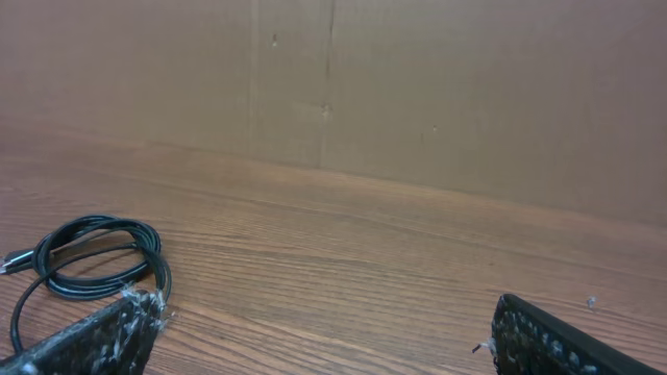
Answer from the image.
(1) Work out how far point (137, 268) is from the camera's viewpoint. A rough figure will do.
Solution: 0.35 metres
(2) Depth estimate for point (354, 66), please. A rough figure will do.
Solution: 0.57 metres
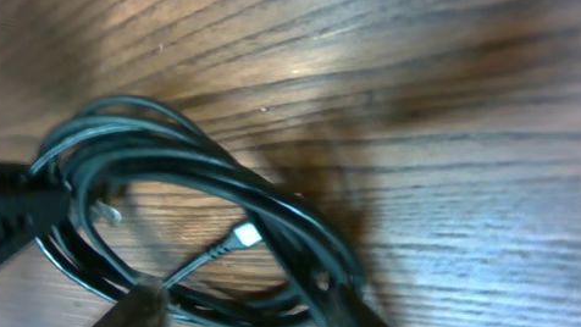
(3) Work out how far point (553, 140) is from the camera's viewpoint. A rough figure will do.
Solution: 0.11 metres
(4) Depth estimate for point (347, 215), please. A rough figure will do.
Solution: 0.14 metres
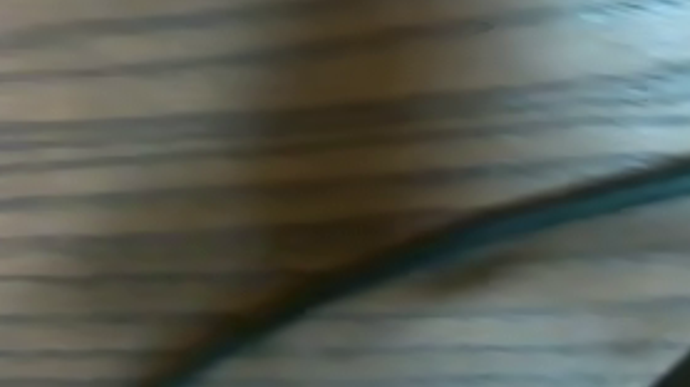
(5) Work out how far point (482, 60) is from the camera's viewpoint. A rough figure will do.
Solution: 0.11 metres
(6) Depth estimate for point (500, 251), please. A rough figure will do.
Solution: 0.11 metres
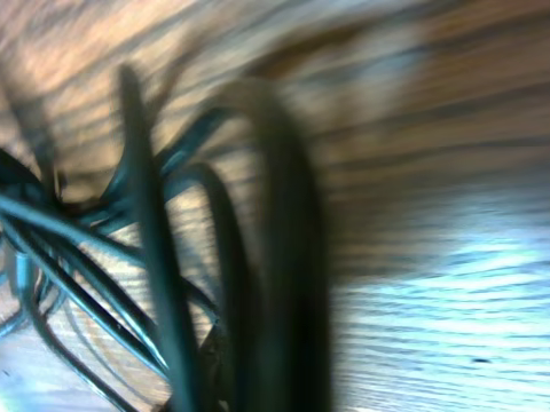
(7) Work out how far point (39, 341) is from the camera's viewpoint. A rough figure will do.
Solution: 0.20 metres
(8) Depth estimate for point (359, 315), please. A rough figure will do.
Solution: 0.09 metres
